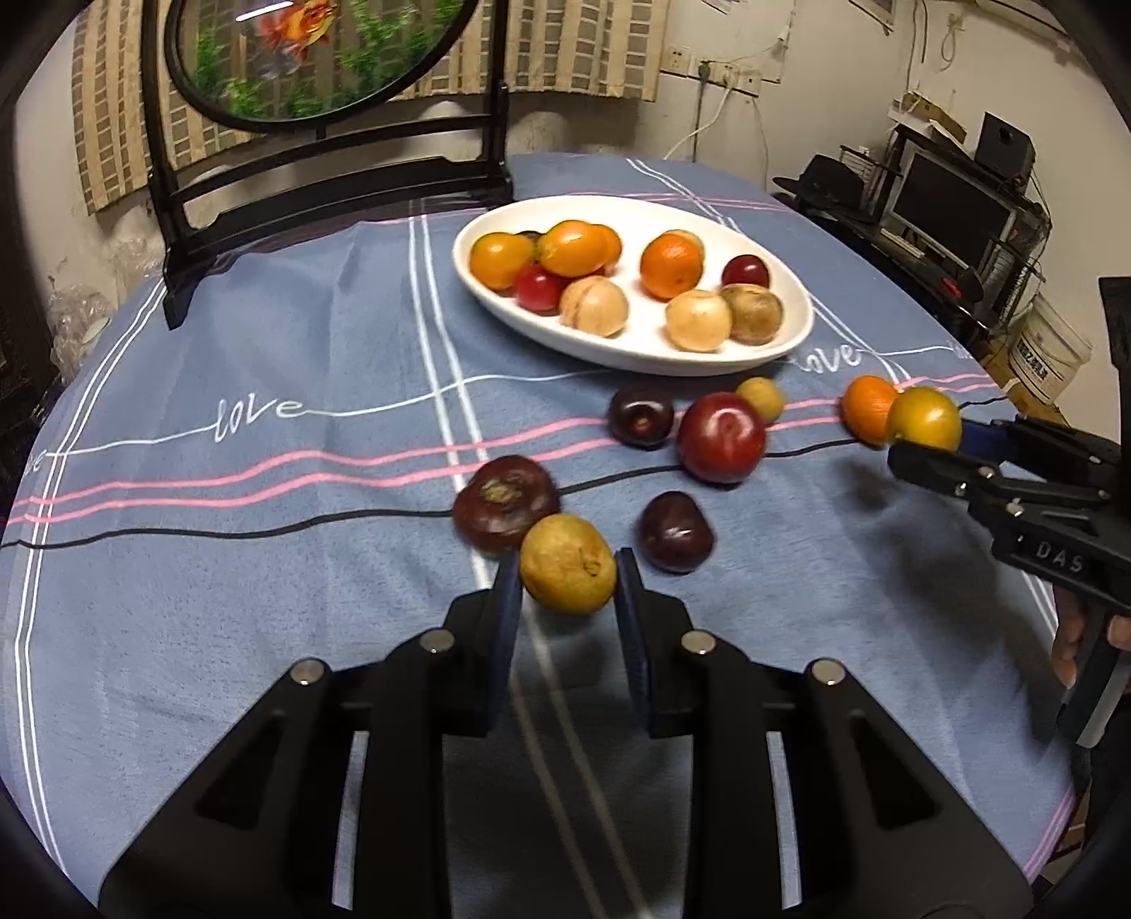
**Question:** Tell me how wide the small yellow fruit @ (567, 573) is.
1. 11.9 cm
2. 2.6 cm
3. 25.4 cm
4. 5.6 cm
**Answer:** 2.

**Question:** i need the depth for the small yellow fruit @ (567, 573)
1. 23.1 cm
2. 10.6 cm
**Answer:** 2.

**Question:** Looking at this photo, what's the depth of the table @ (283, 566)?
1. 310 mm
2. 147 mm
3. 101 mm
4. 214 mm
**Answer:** 2.

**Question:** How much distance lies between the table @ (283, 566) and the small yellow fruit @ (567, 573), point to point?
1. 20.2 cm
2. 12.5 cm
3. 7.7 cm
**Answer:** 2.

